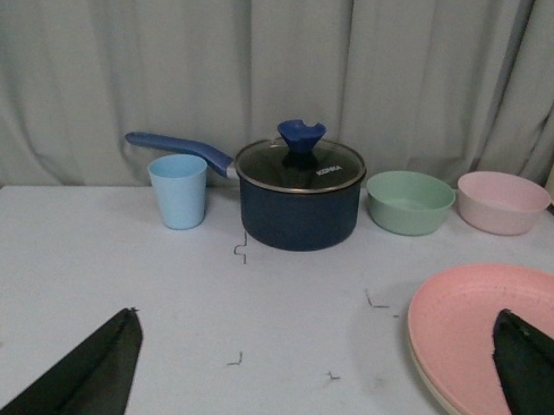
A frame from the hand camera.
Operator: Please say if the pink plate @ (456, 306) is on the left or right of the tool.
Robot: right
Operator: Approach-axis distance from fingertips to the pink plate @ (456, 306), please.
Robot: 27.5 centimetres
